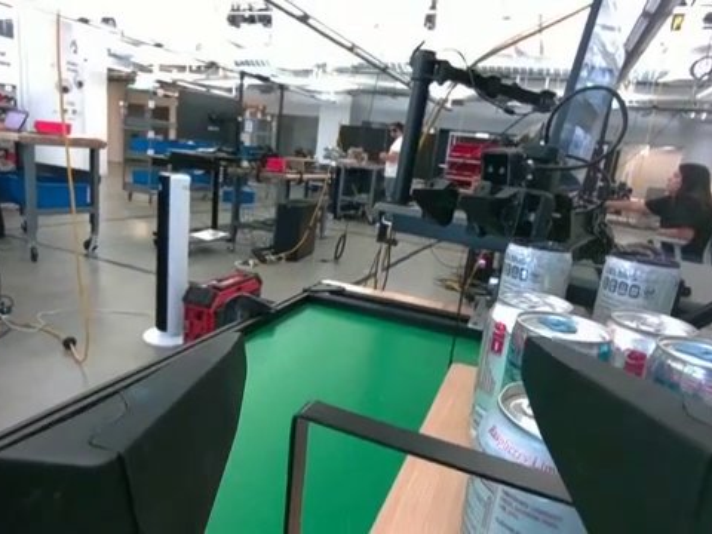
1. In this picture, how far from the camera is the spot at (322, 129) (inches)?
180.7 inches
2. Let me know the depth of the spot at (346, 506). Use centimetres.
36.9 centimetres
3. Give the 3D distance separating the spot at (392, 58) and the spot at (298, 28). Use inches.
34.7 inches
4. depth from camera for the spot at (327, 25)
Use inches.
167.6 inches
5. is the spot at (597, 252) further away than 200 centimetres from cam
No
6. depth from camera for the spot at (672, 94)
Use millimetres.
3944 millimetres
